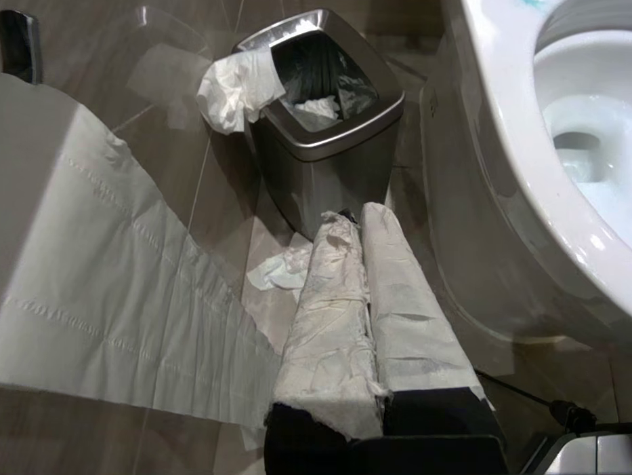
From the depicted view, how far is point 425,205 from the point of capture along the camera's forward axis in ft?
2.866

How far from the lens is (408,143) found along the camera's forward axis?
0.925m

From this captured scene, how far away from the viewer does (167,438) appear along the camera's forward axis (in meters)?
0.509

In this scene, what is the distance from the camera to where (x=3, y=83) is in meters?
0.167

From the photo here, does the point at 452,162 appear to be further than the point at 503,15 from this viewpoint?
Yes

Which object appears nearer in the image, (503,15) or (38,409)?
(38,409)

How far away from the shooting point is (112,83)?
14.27 inches

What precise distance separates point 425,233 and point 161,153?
21.33 inches

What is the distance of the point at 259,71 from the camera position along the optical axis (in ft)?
1.918

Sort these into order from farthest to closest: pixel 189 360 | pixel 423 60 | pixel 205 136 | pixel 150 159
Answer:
1. pixel 423 60
2. pixel 205 136
3. pixel 150 159
4. pixel 189 360

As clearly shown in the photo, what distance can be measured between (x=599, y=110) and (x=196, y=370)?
0.619m

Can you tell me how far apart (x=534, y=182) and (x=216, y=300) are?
0.927ft

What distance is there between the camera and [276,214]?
882 millimetres

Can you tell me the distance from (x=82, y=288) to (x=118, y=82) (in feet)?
0.853

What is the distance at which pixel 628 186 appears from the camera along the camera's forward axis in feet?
1.878

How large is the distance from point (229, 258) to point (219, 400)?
16.23 inches

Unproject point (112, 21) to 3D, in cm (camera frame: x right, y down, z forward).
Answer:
(-16.3, -17.2, 35.6)

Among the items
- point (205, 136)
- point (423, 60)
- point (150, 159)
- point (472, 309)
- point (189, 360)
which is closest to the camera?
point (189, 360)

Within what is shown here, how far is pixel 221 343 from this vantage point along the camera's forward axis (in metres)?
0.355

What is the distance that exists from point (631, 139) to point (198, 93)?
22.27 inches

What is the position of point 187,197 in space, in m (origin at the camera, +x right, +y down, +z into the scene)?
(-0.158, -0.048, 0.543)

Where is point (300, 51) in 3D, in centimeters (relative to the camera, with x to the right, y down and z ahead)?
(-2.6, -28.4, 68.9)

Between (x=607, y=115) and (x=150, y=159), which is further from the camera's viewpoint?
(x=607, y=115)
